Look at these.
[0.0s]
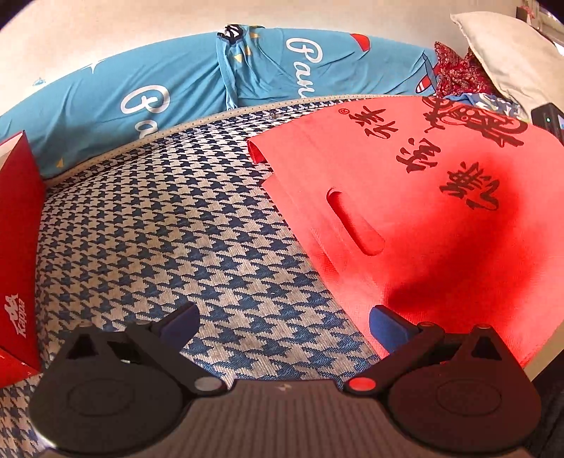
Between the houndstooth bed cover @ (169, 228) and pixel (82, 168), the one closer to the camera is the houndstooth bed cover @ (169, 228).
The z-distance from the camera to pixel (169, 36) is 343 mm.
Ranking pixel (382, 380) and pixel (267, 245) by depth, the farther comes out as pixel (267, 245).
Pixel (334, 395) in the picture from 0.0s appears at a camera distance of 56 mm.
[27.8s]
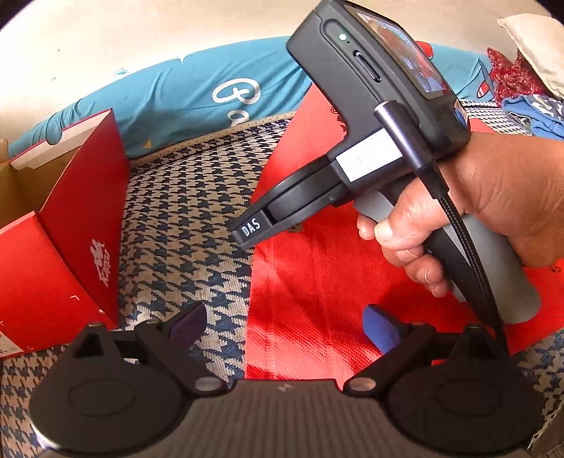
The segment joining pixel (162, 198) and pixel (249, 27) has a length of 409 mm.
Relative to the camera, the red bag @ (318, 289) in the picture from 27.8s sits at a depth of 176 mm.
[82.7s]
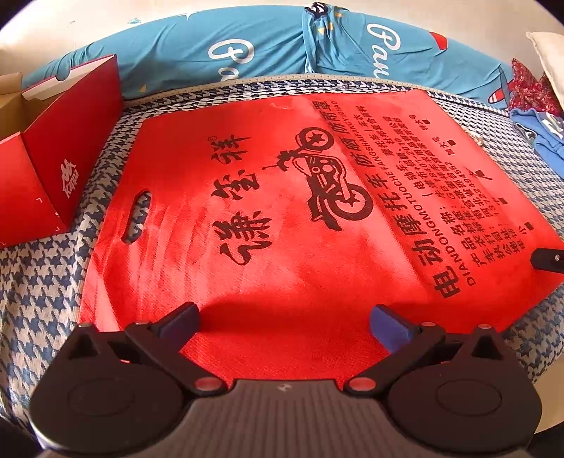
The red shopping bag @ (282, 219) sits 200 mm from the camera.
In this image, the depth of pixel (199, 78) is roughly 389 mm.
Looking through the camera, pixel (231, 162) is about 253 mm away.
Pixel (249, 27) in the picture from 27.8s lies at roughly 399 mm from the camera.
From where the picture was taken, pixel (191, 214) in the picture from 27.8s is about 271 mm away.
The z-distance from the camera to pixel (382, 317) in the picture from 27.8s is 115 mm.
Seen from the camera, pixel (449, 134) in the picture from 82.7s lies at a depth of 302 mm.
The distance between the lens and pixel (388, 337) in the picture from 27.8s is 107 mm.
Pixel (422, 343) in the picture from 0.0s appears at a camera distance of 77 mm.
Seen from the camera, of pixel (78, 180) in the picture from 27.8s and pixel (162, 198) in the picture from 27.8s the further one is pixel (162, 198) in the picture from 27.8s.
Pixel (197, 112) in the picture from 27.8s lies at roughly 393 mm from the camera.
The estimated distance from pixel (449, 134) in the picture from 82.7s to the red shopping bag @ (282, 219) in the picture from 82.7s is 298 mm.
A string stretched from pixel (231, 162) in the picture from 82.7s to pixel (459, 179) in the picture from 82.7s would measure 257 mm.
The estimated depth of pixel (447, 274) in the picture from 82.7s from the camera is 161 mm.
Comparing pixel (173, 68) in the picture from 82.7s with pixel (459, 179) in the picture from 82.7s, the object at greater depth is pixel (173, 68) in the picture from 82.7s.
